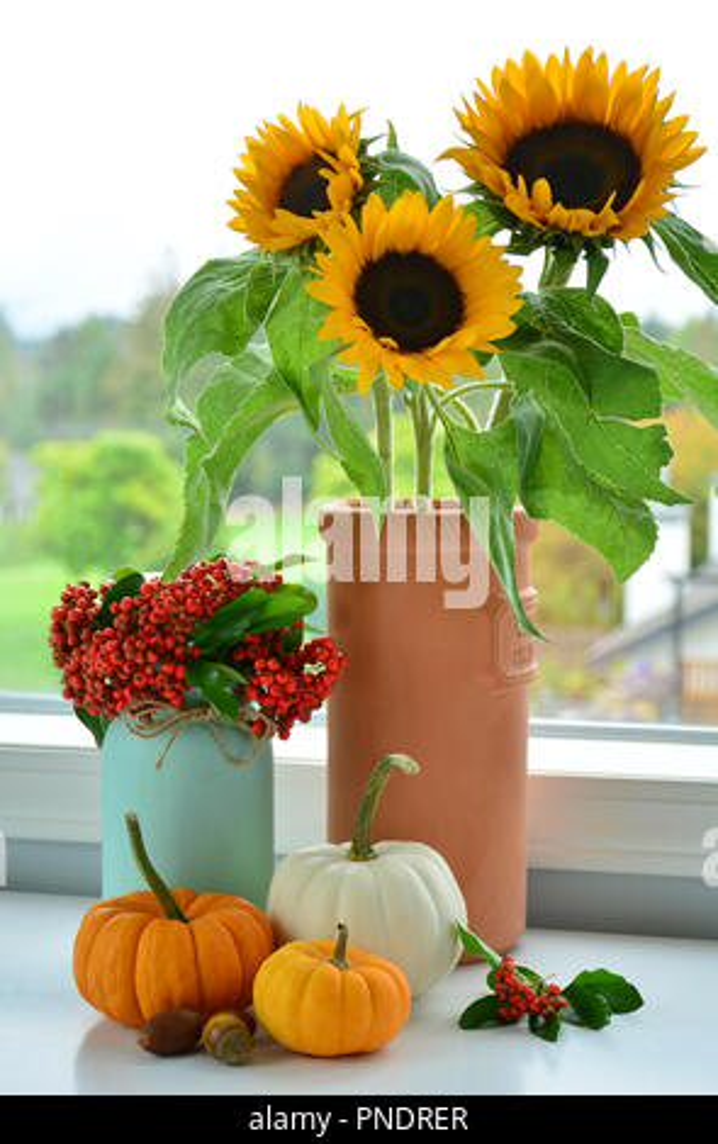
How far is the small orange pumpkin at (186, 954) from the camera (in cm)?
88.1
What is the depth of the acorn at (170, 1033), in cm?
86.0
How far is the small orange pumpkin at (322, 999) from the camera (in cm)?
83.9
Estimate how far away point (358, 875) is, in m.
0.917
